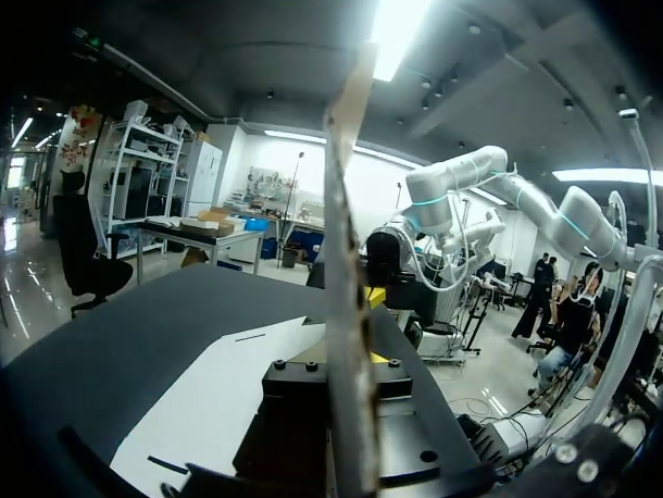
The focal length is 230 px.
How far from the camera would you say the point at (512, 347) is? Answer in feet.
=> 6.8 ft
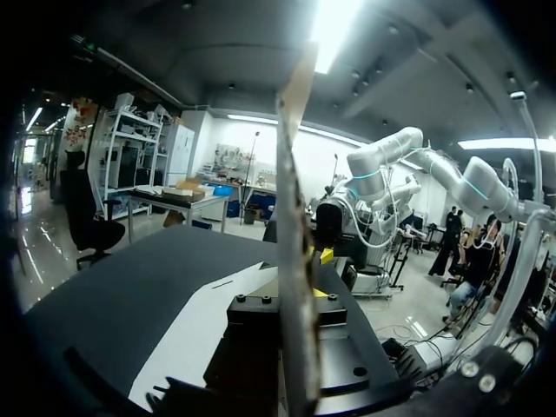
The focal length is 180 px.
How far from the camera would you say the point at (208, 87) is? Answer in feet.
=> 12.0 ft
